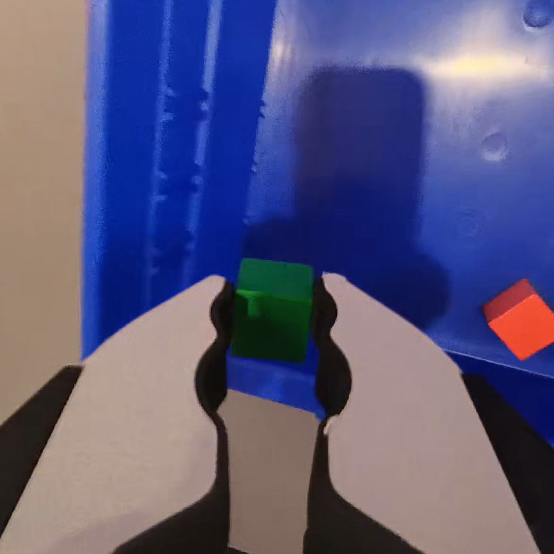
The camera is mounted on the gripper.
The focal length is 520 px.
> What's the straight distance from the surface at [148, 89] over to the surface at [188, 122]?
2.4cm
> How far apart are the surface at [245, 102] and the surface at [441, 10] in real space, point to point?
7.6cm
> distance camera the surface at [188, 122]
16.4cm
